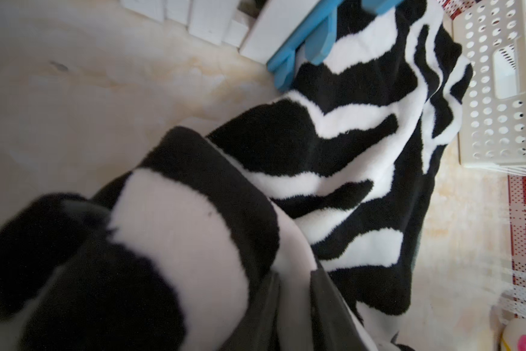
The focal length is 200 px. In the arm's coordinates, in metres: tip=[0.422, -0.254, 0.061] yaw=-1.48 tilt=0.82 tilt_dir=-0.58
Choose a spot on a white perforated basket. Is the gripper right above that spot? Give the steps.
White perforated basket: pixel (513, 132)
Where the gripper would land: (253, 258)
Offset right in the picture ≈ 0.329 m
Offset up in the picture ≈ 0.115 m
Picture right, in the arm's axes = (cos(yaw), sin(yaw)) = (cos(-1.48), sin(-1.48)) = (0.091, -0.996)
Picture up, in the arm's axes = (-sin(yaw), cos(yaw)) = (0.996, 0.091)
Move = offset right × picture right + offset up × picture up = 0.329 × (0.091, -0.996) + 0.115 × (0.996, 0.091) = (0.144, -0.317) m
New position = tip + move = (0.422, -0.254) + (0.144, -0.317) = (0.566, -0.571) m
Distance to move = √(0.144² + (-0.317)²) = 0.348 m
Lined up (within 0.02 m)? 0.348 ≥ 0.02, so no
